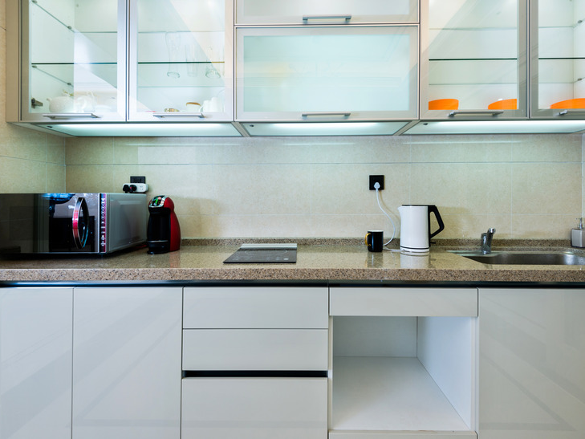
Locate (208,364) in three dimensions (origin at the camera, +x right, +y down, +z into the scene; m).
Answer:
(-0.32, 0.55, 1.19)

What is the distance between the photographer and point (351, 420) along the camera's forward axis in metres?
1.26

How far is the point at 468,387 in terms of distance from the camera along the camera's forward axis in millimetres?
1216

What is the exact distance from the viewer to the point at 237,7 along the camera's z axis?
1.46 m

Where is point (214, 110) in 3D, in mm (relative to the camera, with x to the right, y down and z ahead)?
(-372, -521, 1500)

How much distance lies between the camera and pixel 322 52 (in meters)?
1.51

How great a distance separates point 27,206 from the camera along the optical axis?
1384mm

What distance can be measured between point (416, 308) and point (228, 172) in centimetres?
125

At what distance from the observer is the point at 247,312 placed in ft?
3.89

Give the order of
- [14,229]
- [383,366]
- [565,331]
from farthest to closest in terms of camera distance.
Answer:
[383,366]
[14,229]
[565,331]

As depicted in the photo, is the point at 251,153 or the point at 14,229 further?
the point at 251,153

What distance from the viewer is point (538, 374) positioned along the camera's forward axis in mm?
1162

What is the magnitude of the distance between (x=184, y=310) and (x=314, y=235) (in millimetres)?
889

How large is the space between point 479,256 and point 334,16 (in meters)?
1.42

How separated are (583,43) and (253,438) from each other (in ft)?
7.58

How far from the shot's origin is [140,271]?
1179 mm

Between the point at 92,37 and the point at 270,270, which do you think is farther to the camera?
the point at 92,37

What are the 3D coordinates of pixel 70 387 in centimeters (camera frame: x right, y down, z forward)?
(-85, 64, 120)

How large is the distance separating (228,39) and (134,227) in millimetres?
1028

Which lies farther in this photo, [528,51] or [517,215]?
[517,215]

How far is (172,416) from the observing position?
3.91 ft

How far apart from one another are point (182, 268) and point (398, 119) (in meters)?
1.15

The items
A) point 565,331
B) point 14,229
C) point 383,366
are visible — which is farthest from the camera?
point 383,366
